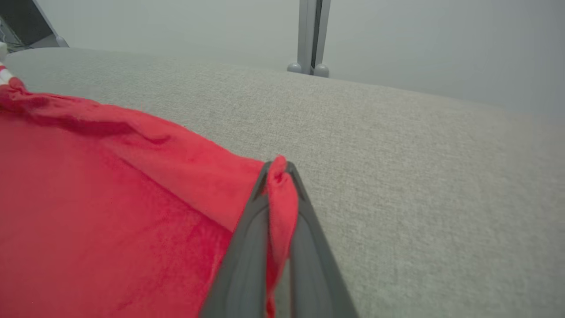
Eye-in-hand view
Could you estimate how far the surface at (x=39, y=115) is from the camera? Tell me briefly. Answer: Somewhere near 17.5 centimeters.
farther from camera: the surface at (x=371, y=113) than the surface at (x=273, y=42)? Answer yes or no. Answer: no
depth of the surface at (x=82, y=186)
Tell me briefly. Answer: Roughly 14.0 centimeters.
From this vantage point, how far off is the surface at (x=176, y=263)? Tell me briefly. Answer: The surface at (x=176, y=263) sits about 11.1 centimeters away.
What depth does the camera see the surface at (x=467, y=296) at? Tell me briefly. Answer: Close to 10.5 centimeters.
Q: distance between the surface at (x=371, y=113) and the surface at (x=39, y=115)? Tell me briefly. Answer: Straight line: 30.3 centimeters.
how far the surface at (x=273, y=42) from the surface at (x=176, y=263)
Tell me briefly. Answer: Close to 53.5 centimeters.
